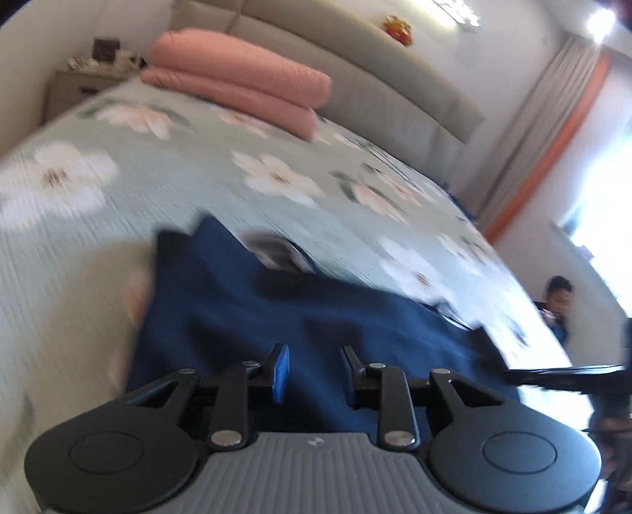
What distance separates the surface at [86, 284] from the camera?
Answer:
196 millimetres.
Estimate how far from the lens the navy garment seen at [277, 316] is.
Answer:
215 millimetres.
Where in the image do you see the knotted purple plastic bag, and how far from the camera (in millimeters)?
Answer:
No knotted purple plastic bag in this image.
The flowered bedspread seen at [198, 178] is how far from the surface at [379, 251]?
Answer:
339 millimetres.
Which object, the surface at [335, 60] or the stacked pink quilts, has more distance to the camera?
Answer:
The surface at [335, 60].
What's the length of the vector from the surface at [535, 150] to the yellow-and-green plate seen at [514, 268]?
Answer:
Not in the image.
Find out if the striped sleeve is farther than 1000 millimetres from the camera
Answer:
Can't see any striped sleeve.
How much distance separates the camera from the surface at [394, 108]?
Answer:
1393 millimetres.
